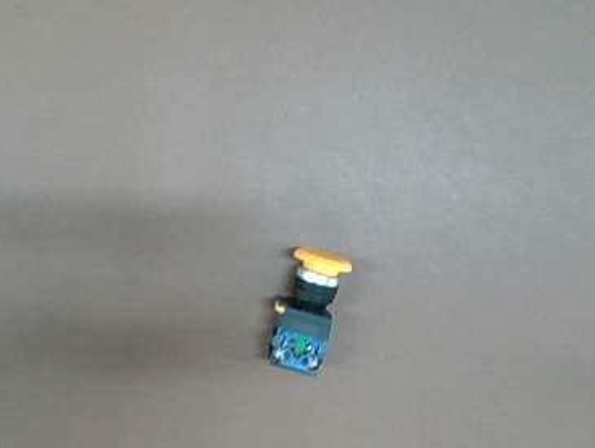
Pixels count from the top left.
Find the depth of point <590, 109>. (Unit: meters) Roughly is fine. 0.42 meters
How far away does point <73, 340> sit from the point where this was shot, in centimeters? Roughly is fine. 41 centimeters
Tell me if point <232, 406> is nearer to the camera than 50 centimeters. yes
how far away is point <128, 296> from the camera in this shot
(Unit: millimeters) 413 millimeters
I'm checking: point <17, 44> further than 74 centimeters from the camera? no
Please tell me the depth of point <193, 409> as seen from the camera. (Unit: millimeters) 420 millimeters
